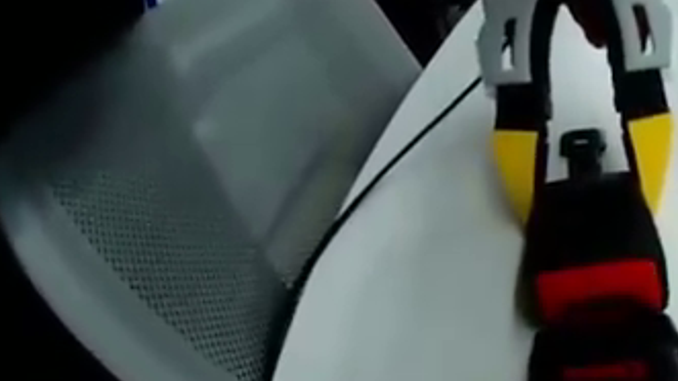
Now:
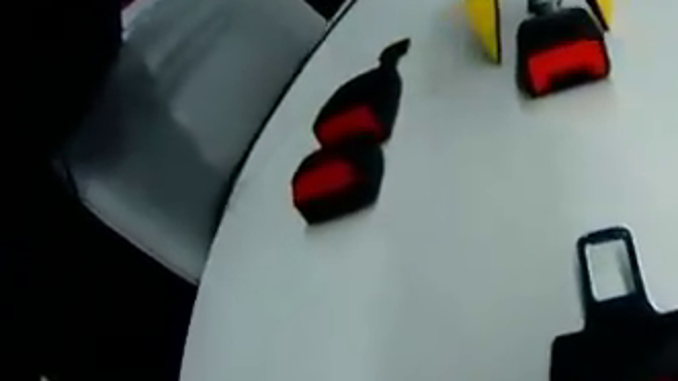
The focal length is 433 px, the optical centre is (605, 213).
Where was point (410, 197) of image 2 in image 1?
out of view
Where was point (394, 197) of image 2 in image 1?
out of view
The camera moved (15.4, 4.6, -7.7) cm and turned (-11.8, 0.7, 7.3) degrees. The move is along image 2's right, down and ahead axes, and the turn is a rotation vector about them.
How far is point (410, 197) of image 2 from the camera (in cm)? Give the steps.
In image 1: out of view, so can't triangulate
Depth ≈ 20.8 cm
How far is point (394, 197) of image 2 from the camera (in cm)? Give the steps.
In image 1: out of view, so can't triangulate
Depth ≈ 21.1 cm
